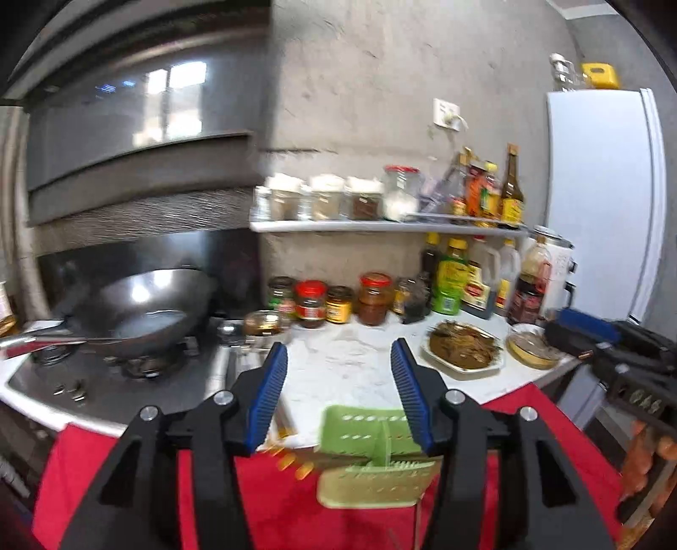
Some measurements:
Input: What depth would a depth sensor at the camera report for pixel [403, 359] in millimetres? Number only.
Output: 102
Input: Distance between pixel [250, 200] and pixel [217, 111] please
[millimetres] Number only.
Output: 249
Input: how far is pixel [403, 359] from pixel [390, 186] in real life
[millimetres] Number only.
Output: 561
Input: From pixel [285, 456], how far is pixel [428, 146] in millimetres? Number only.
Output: 807
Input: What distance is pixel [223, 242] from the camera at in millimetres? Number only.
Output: 629
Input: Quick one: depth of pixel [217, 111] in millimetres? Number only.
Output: 461
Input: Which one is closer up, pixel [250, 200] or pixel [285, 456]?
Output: pixel [285, 456]
